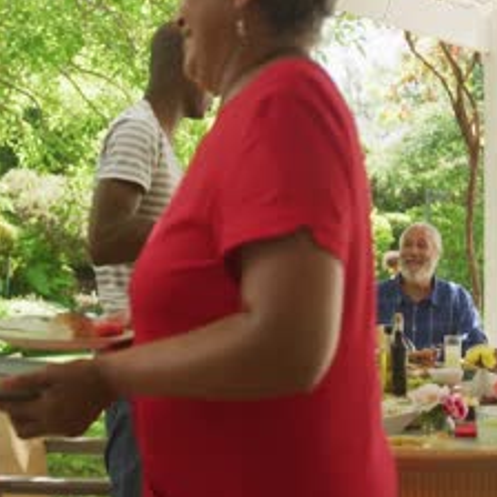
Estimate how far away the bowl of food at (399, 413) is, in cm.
252.5
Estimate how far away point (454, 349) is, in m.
3.424
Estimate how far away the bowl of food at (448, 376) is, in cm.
322.9
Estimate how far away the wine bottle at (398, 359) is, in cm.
304.5
